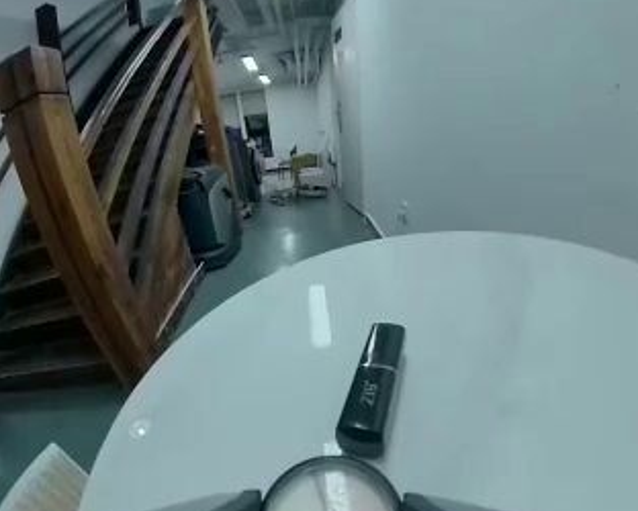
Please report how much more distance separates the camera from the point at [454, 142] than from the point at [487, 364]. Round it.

about 0.89 m

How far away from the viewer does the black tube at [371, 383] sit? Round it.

about 0.13 m

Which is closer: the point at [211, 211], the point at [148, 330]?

the point at [148, 330]

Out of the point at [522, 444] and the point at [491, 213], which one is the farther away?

the point at [491, 213]

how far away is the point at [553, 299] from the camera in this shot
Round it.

about 0.21 m

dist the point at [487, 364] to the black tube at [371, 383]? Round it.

about 0.08 m

